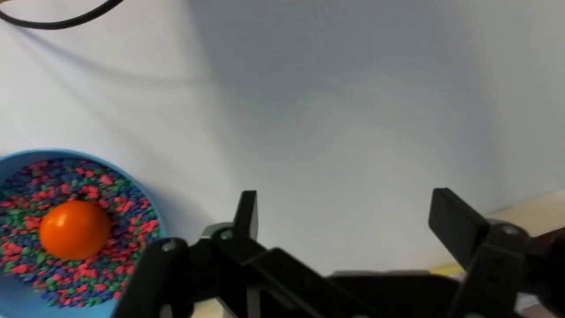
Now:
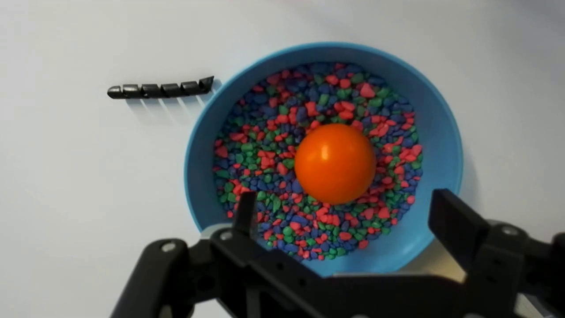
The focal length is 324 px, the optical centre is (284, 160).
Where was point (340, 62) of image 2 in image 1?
[84, 160]
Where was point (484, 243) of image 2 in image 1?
on the gripper
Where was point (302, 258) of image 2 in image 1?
[64, 305]
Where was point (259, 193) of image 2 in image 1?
[24, 249]
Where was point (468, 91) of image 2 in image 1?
[209, 183]
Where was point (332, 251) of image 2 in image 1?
[90, 299]
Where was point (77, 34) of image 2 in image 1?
out of view
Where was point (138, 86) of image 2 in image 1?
out of view
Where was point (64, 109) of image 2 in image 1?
out of view
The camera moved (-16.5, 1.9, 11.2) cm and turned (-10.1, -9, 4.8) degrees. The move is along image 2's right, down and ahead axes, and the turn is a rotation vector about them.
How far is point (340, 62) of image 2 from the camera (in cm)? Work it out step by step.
In image 1: (84, 160)
Lens distortion: small
Corrected for the turn = (84, 160) rotated by (10.1, 9, -4.8) degrees = (145, 118)
Parallax in x = 145 - 340 = -195 px
Pixels from centre = 145 - 284 = -139 px
Depth = (focal length * move right - pixels from centre * move ahead) / parallax = (324 * (-16.5) - (-139) * 11.2) / (-195) = (-5346 - (-1556.8)) / (-195) = -3789.2 / (-195) = 19.4 cm
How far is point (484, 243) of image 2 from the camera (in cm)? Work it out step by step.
In image 1: it moves with the camera, so can't triangulate
Estimated depth ~ 10.1 cm
